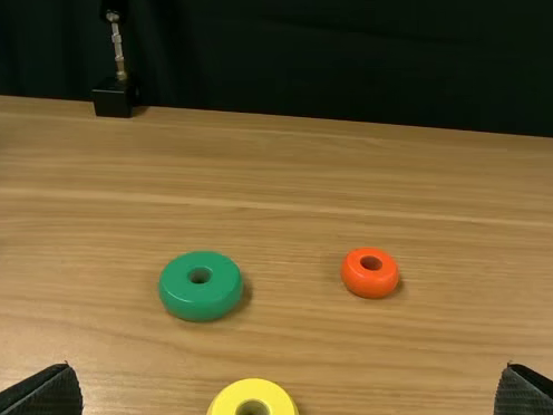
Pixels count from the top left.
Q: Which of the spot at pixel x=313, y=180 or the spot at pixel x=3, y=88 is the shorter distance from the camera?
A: spot at pixel x=313, y=180
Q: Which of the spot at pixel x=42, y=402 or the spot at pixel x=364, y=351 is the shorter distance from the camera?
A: spot at pixel x=42, y=402
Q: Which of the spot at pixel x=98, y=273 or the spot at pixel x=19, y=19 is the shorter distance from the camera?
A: spot at pixel x=98, y=273
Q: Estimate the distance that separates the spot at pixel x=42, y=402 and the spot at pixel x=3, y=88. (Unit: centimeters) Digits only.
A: 81.1
